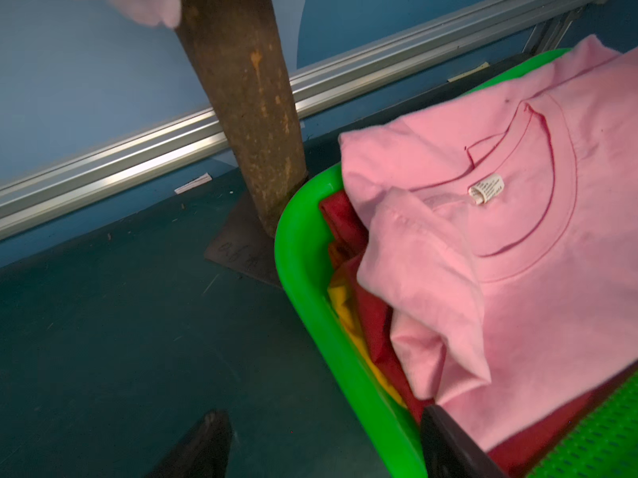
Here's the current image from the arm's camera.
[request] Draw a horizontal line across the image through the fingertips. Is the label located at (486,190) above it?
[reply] Yes.
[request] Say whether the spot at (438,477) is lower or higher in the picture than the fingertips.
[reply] Lower.
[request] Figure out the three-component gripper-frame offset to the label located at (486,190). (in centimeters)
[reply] Right 13.0 centimeters, up 2.8 centimeters, forward 15.2 centimeters.
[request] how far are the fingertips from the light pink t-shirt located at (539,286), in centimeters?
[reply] About 19.3 centimeters.
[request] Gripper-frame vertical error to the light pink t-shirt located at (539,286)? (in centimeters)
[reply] Down 2.7 centimeters.
